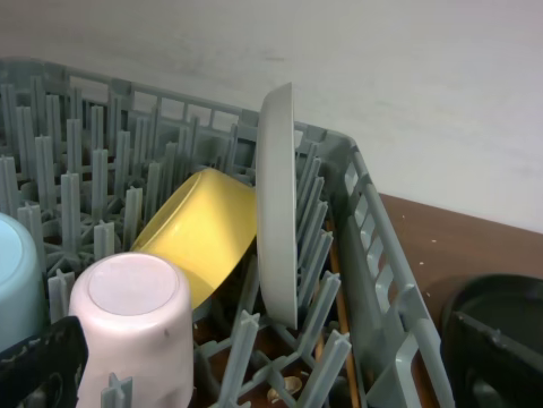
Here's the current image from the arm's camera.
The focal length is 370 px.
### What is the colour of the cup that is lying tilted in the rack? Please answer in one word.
Yellow

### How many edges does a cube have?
Twelve edges

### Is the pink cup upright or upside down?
The pink cup is upside down.

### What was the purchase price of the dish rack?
The price of the dish rack cannot be determined from the photo.

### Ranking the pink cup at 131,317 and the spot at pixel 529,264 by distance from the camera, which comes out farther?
spot at pixel 529,264

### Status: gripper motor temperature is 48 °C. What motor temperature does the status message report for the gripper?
The reported gripper motor temperature is 48 °C.

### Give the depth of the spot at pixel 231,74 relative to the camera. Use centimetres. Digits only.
56.8

